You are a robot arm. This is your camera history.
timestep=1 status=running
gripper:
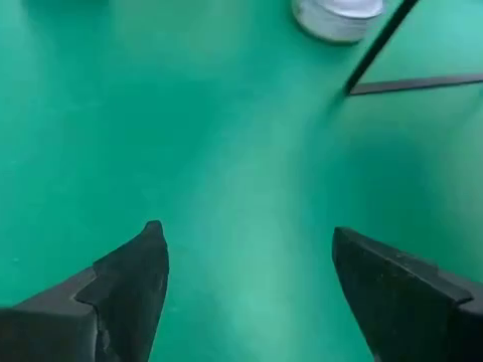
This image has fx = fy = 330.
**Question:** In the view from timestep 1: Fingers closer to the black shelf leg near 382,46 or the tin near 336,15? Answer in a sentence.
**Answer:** I'd say the black shelf leg.

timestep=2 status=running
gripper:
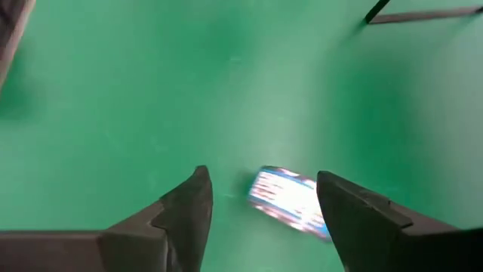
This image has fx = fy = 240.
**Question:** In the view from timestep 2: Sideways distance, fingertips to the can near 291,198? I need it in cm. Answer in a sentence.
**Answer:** It's 2.8 centimetres right.

